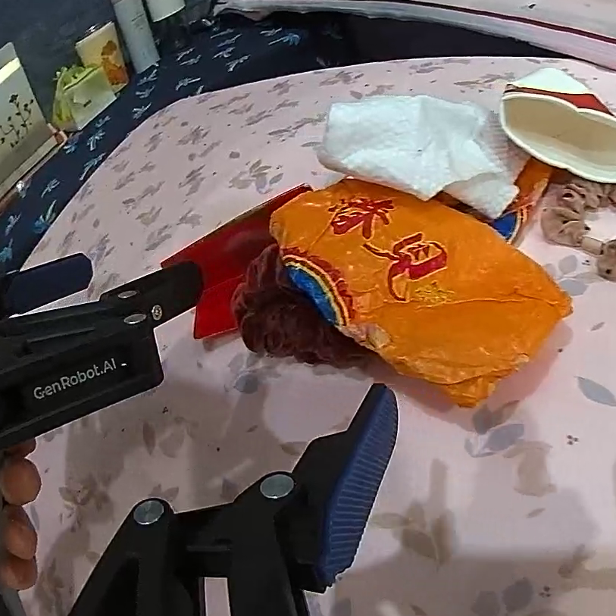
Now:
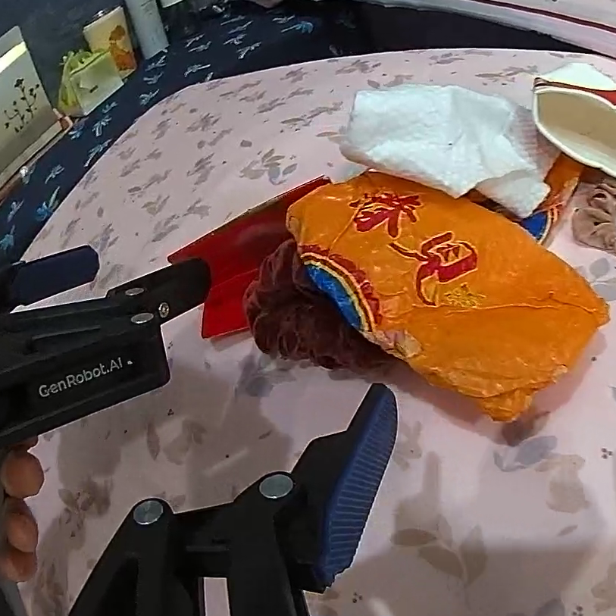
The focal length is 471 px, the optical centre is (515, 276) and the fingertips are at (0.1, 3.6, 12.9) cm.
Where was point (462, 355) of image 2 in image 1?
[428, 346]
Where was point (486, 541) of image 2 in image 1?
[458, 524]
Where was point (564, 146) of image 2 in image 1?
[532, 149]
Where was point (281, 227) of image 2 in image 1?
[265, 233]
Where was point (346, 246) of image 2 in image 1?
[323, 248]
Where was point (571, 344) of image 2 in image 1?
[532, 334]
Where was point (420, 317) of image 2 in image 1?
[391, 312]
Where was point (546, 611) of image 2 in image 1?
[515, 591]
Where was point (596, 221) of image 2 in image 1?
[564, 220]
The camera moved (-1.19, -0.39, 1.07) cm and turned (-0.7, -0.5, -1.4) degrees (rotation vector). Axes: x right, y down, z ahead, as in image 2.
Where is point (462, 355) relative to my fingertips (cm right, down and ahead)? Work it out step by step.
Match in image 1: (428, 346)
Lens distortion: small
Without the rotation = (428, 346) rotated by (0.7, 0.5, 1.4) degrees = (431, 338)
Shift in x = 431 - 462 = -31 px
Pixels from centre = 431 - 515 = -84 px
Depth = (focal length · move right - pixels from centre · move ahead) / shift = (471 · (-1.19) - (-84) · 1.07) / (-31) = (-560.49 - (-89.88)) / (-31) = -470.61 / (-31) = 15.2 cm
Right of the camera = (x - centre x) · depth / focal length = (462 - 515) · 15.2 / 471 = -1.7 cm
Down from the camera = (y - centre y) · depth / focal length = (355 - 276) · 15.2 / 471 = 2.5 cm
Offset = (right, down, depth) - fingertips = (-1.7, 2.5, 15.2) - (0.1, 3.6, 12.9) = (-1.8, -1.1, 2.3) cm
Between the fingers? no
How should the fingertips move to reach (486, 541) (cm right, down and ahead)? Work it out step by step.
Match in image 1: (458, 524)
Lens distortion: too large to triangulate
Estimated depth ≈ 14.5 cm
Right of the camera ≈ -1.0 cm
Down from the camera ≈ 9.2 cm
Offset = (right, down, depth) - fingertips = (-1.0, 9.2, 14.5) - (0.1, 3.6, 12.9) = (-1.1, 5.6, 1.6) cm
Between the fingers? no
